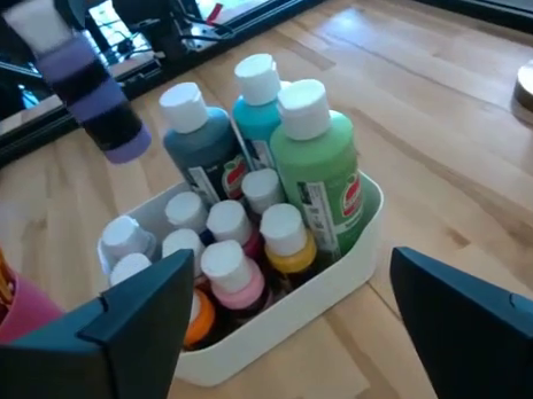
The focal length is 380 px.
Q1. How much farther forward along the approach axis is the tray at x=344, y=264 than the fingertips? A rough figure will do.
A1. about 13 cm

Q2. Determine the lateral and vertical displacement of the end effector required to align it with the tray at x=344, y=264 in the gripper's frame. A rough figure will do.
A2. 4 cm to the right; 7 cm down

